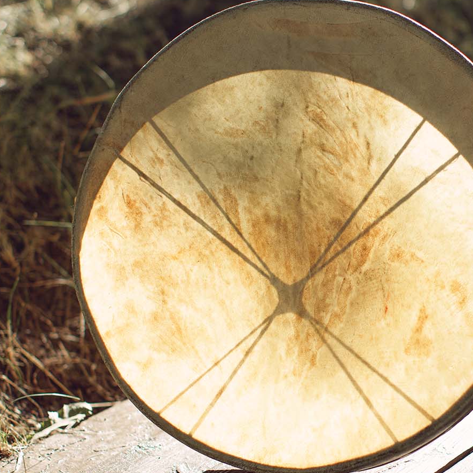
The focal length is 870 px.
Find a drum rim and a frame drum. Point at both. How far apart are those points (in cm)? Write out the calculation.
Drum rim: at (386, 451), depth ≈ 74.8 cm
Frame drum: at (305, 234), depth ≈ 76.3 cm
Gap across the image ≈ 20.1 cm
Depth gap = 76.3 - 74.8 = 1.5 cm
Total distance = sqrt(gap across the image^2 + depth gap^2) = sqrt(20.1^2 + 1.5^2) = 20.2 cm
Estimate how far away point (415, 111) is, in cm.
71.8
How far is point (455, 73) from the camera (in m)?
0.703
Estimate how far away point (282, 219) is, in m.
0.765
